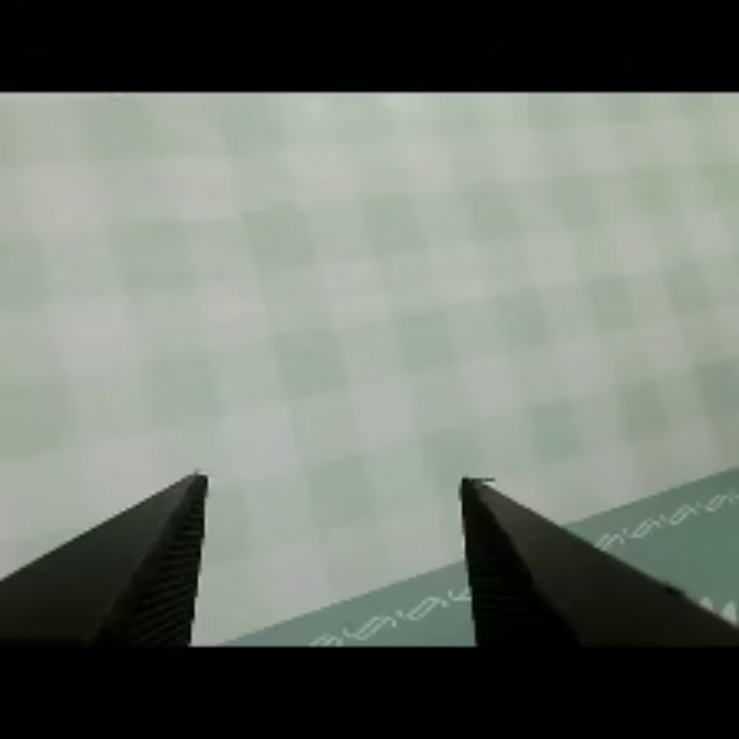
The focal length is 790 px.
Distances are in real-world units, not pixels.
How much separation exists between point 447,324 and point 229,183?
159 mm

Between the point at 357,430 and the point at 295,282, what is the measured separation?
95mm

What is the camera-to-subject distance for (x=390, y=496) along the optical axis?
18.33 inches

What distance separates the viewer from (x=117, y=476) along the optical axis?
40.9 centimetres

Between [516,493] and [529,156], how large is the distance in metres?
0.236

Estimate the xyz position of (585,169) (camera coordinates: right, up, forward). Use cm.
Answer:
(17.4, 15.3, 57.1)

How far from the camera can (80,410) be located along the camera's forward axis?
408 mm

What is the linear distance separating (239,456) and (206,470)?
0.065ft

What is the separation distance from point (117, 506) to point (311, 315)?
0.155 meters

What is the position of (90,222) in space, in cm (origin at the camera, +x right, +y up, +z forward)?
(-13.7, 8.7, 42.9)

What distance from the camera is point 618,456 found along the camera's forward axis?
53.1cm

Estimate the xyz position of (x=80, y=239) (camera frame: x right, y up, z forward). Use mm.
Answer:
(-141, 77, 425)

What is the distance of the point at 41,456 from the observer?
15.63 inches

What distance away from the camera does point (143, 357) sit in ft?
1.398

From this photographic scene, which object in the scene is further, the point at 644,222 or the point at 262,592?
the point at 644,222

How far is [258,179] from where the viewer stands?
47.2 cm

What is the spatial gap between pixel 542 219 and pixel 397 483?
0.714 ft

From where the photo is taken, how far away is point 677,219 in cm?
59.6

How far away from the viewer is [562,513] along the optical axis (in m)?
0.505
